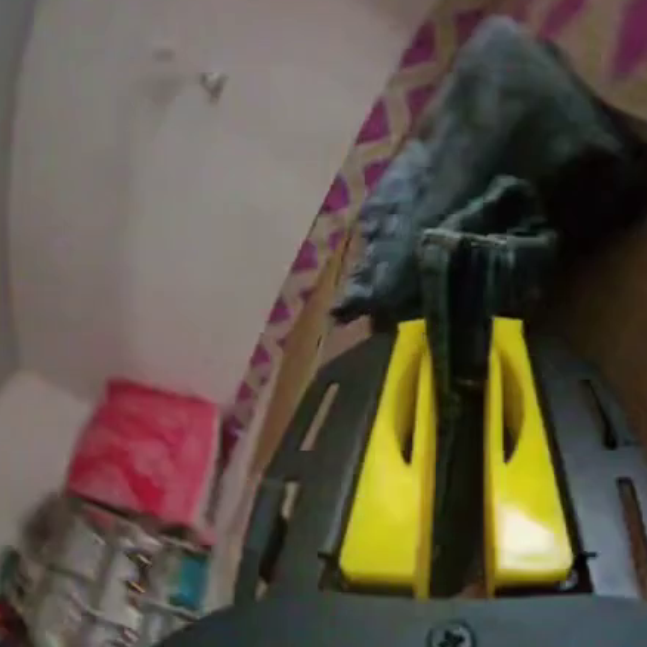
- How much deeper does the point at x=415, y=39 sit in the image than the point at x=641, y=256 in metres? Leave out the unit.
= 1.44
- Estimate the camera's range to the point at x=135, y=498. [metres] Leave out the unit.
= 2.91
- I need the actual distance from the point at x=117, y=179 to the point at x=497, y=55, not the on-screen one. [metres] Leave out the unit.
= 2.57
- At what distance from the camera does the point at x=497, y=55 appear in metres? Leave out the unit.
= 0.40
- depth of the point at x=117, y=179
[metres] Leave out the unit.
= 2.43
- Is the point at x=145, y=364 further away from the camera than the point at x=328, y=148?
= Yes.
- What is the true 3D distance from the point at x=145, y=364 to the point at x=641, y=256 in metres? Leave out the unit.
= 3.46
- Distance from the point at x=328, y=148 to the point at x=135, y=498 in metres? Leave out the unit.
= 2.68
